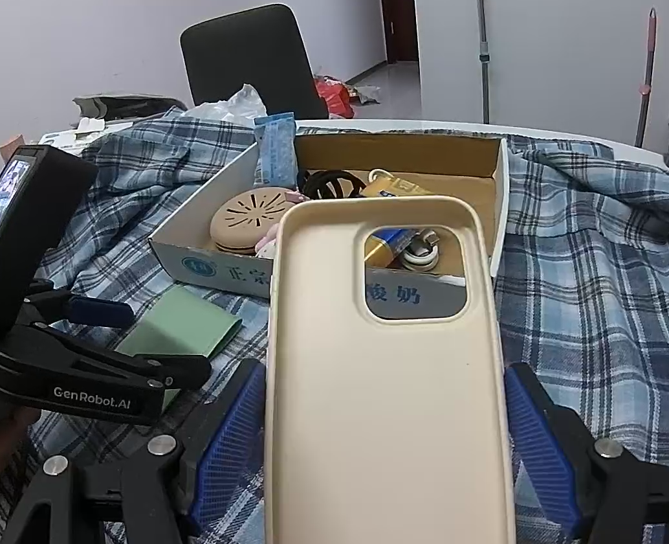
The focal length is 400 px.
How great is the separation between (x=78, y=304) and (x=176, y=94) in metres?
1.964

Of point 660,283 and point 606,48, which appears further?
point 606,48

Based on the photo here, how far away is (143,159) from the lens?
1.330 feet

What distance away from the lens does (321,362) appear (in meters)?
0.117

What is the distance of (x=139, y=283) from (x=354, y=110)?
279.7 cm

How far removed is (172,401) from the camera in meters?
0.207

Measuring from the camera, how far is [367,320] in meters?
0.123

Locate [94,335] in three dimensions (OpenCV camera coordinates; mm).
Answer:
(-184, 48, 260)

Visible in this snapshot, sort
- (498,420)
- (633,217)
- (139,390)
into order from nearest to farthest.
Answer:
(498,420), (139,390), (633,217)

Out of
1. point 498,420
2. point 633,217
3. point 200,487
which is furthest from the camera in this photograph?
point 633,217

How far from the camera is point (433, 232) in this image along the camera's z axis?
0.262m

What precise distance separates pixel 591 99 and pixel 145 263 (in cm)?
136.1

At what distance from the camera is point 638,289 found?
0.677 feet

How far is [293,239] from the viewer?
138 millimetres

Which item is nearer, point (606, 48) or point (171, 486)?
point (171, 486)

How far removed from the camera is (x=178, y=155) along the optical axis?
15.63 inches

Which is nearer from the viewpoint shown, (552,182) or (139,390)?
(139,390)

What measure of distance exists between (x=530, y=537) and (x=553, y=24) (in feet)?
4.478

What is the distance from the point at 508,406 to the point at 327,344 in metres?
0.057

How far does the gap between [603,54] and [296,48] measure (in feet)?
3.214

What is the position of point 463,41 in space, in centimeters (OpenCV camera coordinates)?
(42.0, -78.9, 113.9)

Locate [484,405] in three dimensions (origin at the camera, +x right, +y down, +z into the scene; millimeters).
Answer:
(42, 38, 103)

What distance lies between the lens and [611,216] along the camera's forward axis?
10.04 inches
